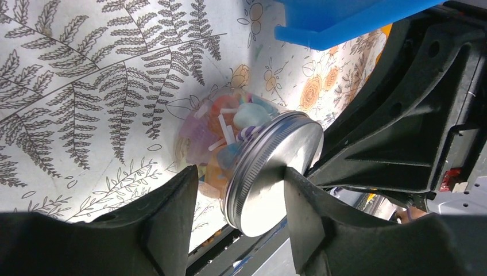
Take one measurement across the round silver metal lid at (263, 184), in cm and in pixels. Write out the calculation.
Actual size ≈ 7.5 cm
Edge pixels: (238, 228), (304, 113)
Size in the image = sqrt((304 - 238)^2 + (228 - 113)^2) = 133 px
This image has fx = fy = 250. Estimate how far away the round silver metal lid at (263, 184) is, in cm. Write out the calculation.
Depth = focal length * actual size / size in the image = 250 * 7.5 / 133 = 14.1 cm
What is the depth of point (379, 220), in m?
0.070
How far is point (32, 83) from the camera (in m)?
0.097
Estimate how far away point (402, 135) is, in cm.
15.2
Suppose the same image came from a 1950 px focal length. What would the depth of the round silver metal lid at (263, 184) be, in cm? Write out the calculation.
Depth = focal length * actual size / size in the image = 1950 * 7.5 / 133 = 110.0 cm
